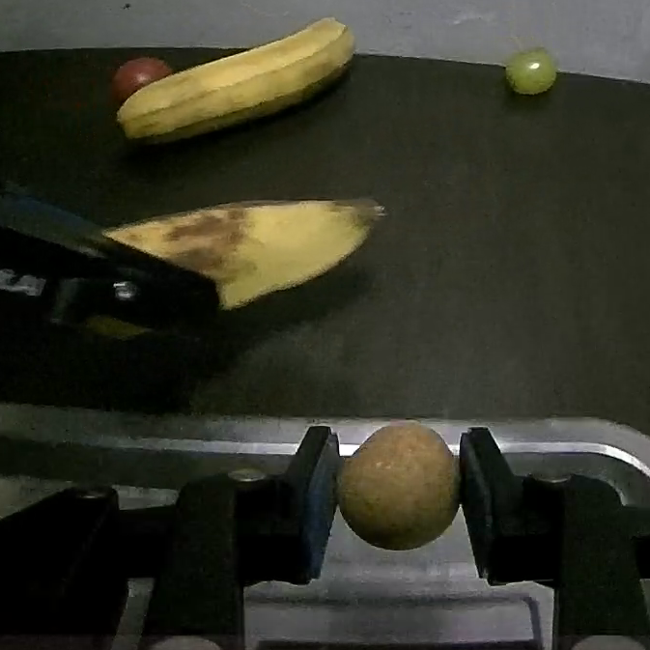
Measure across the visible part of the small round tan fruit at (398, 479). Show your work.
True span ≈ 2.5 cm
Edges: (398, 424), (398, 550)
Span in pixels = 550 - 424 = 126 px
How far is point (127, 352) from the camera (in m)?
0.255
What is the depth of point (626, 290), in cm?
28.1
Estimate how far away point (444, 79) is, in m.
0.378
